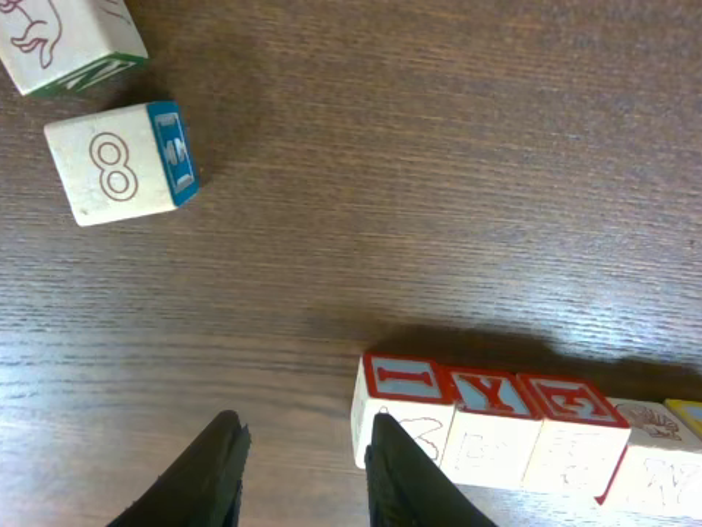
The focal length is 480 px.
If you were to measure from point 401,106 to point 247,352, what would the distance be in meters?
0.11

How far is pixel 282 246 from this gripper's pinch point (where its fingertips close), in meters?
0.09

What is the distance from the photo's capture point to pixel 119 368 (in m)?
0.18

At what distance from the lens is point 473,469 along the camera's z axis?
0.17 m

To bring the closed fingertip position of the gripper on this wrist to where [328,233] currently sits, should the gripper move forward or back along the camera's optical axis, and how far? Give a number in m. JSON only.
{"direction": "forward", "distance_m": 0.075}

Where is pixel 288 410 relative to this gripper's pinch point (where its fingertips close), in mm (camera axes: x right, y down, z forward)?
(-16, 26, 100)

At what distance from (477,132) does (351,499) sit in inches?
6.40

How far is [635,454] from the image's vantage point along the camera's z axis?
0.17 meters

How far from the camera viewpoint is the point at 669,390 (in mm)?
200

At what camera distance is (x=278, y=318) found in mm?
179

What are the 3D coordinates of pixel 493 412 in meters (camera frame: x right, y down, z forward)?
(0.048, 0.050, 0.165)

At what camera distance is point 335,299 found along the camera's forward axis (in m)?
0.18

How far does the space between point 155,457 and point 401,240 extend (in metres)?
0.14

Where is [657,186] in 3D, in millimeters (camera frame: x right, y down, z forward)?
(103, -26, 171)

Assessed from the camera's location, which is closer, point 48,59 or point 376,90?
point 48,59

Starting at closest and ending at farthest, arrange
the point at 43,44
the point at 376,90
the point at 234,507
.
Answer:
the point at 234,507 → the point at 43,44 → the point at 376,90

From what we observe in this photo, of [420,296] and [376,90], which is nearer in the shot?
[376,90]

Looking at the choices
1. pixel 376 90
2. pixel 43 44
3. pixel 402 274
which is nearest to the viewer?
pixel 43 44

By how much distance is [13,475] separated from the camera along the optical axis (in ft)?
0.65

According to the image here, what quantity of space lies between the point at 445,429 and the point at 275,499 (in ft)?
0.31

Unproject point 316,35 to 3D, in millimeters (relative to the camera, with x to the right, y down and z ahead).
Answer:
(-11, -71, 147)

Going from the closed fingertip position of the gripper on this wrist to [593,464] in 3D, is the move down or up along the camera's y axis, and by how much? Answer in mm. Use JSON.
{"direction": "down", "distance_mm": 35}

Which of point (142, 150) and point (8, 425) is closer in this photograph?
point (142, 150)

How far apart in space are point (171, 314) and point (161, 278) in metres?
0.01

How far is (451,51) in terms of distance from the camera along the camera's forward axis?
152mm

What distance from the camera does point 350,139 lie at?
0.520ft
